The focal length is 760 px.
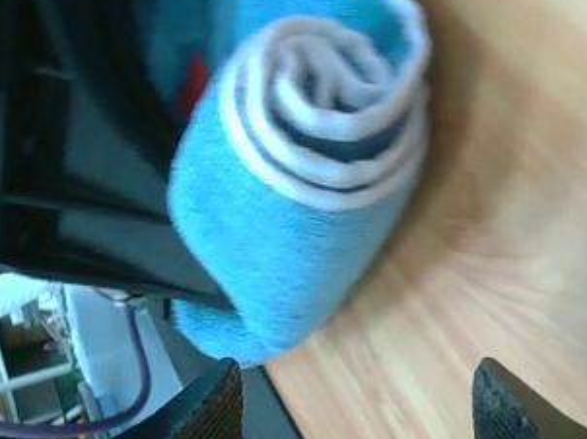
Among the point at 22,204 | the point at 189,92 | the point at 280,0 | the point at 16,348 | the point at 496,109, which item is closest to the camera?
the point at 496,109

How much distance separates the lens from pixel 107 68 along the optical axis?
0.232m

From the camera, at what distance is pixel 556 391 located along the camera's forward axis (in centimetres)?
15.5

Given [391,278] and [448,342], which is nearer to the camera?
[448,342]

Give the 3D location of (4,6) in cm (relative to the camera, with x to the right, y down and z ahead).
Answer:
(-7.8, -5.7, 21.7)

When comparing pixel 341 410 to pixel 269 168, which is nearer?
pixel 269 168

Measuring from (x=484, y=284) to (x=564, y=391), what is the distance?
1.23 inches

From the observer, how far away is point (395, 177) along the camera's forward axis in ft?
0.561

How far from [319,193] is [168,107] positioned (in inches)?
4.00

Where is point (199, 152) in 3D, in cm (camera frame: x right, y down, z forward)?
(-2.2, -1.6, 18.6)

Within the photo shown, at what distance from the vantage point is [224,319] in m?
0.244

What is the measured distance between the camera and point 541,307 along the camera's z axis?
155 mm

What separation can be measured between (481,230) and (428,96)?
3.4 cm

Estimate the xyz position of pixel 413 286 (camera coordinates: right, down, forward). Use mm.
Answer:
(33, 18, 202)

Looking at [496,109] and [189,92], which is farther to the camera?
[189,92]

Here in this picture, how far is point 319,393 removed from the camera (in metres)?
0.282

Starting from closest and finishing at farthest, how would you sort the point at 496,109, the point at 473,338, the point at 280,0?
1. the point at 496,109
2. the point at 473,338
3. the point at 280,0

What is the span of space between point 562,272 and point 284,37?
0.079m

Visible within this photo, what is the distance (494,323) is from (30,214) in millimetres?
146

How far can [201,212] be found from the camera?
7.66 inches

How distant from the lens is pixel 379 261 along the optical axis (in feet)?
0.712

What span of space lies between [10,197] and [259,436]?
17.7cm

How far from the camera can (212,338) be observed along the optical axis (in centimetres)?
25.3
